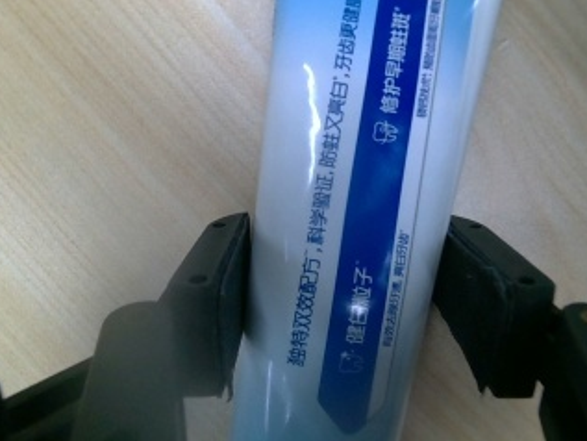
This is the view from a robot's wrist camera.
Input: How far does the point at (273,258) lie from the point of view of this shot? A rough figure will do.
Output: 0.08 m.
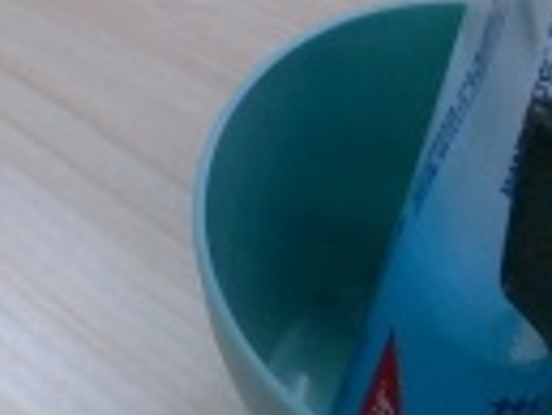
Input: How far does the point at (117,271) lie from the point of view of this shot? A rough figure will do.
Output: 0.26 m.
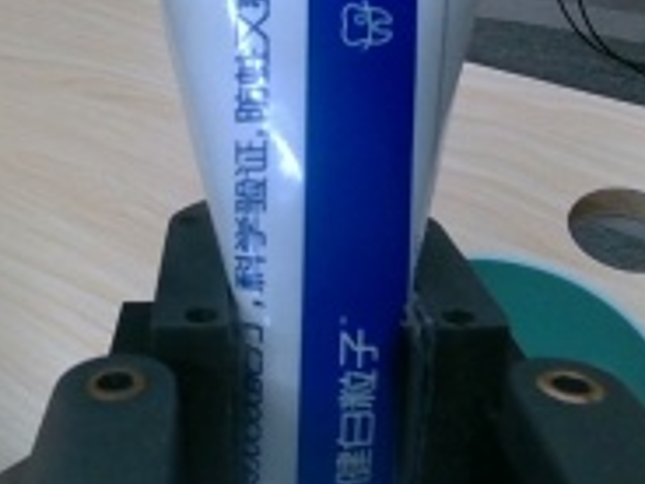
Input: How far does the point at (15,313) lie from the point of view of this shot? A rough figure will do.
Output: 0.34 m.
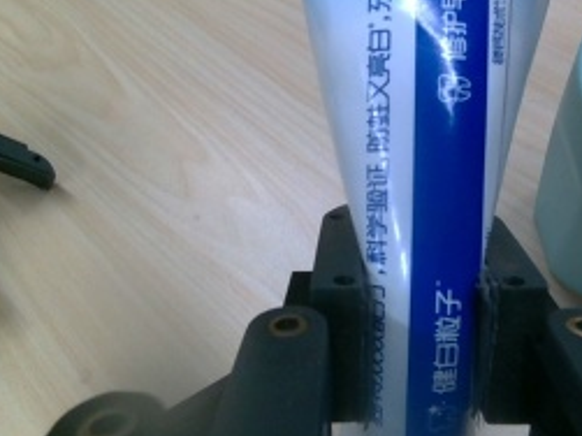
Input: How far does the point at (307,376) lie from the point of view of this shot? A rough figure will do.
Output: 0.06 m.
